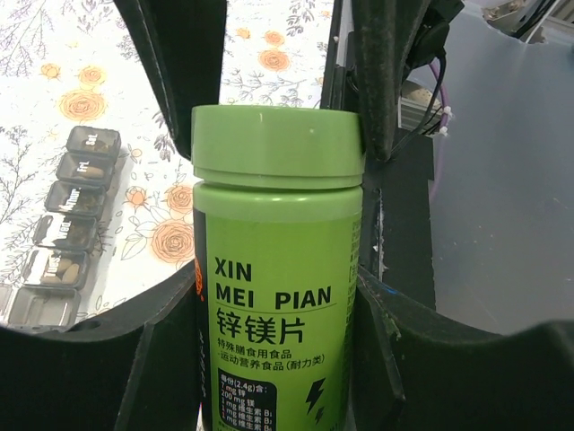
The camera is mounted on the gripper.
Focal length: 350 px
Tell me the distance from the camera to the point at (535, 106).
~49.6 cm

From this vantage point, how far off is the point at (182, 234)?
~30.2 cm

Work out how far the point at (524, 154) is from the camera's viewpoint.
~44.4 cm

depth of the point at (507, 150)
~44.1 cm

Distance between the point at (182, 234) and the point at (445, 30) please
~31.3 cm

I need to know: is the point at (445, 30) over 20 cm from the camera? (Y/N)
Y

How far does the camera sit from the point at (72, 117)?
~33.3 cm

